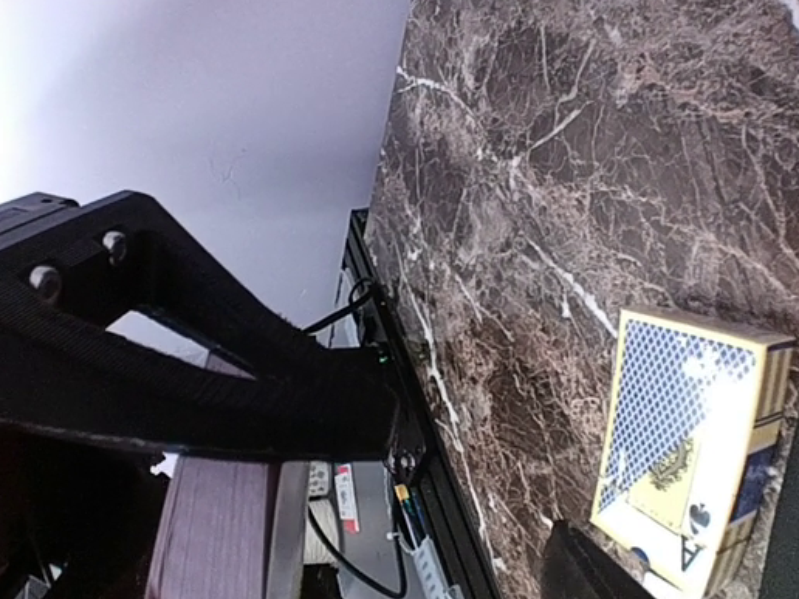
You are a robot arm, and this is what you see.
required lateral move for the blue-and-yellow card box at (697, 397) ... right
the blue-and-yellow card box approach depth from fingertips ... 5.4 cm
